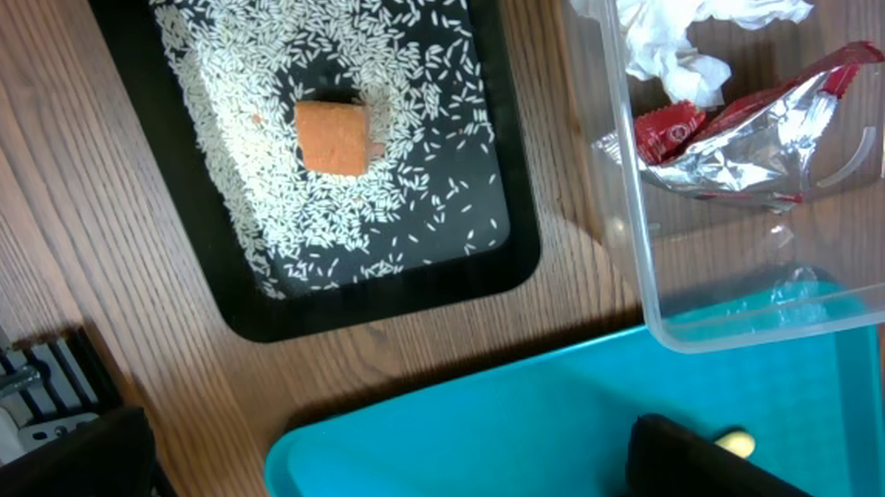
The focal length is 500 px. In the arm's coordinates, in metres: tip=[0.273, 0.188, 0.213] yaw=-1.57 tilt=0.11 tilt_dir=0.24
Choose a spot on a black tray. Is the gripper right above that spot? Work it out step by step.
Black tray: at (432, 285)
Spot straight below the gripper: (400, 189)
Offset right in the image ≈ 0.021 m
Offset up in the image ≈ -0.057 m
Image right, in the arm's axes = (cos(yaw), sin(yaw)) = (cos(-1.57), sin(-1.57)) = (0.001, -1.000)
Image up, in the arm's axes = (-sin(yaw), cos(yaw)) = (1.000, 0.001)
Move = offset right * image right + offset up * image up = 0.021 * (0.001, -1.000) + (-0.057) * (1.000, 0.001) = (-0.057, -0.021) m
New position = tip + move = (0.273, 0.188) + (-0.057, -0.021) = (0.216, 0.167) m
Distance to move = sqrt((-0.057)^2 + (-0.021)^2) = 0.061 m
Lined up (within 0.02 m)? 0.061 >= 0.02, so no
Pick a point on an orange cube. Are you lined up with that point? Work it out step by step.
Orange cube: at (333, 123)
Spot straight below the gripper: (400, 189)
Offset right in the image ≈ -0.036 m
Offset up in the image ≈ 0.040 m
Image right, in the arm's axes = (cos(yaw), sin(yaw)) = (cos(-1.57), sin(-1.57)) = (0.001, -1.000)
Image up, in the arm's axes = (-sin(yaw), cos(yaw)) = (1.000, 0.001)
Move = offset right * image right + offset up * image up = -0.036 * (0.001, -1.000) + 0.040 * (1.000, 0.001) = (0.040, 0.036) m
New position = tip + move = (0.273, 0.188) + (0.040, 0.036) = (0.313, 0.224) m
Distance to move = sqrt(0.040^2 + 0.036^2) = 0.054 m
Lined up (within 0.02 m)? 0.054 >= 0.02, so no
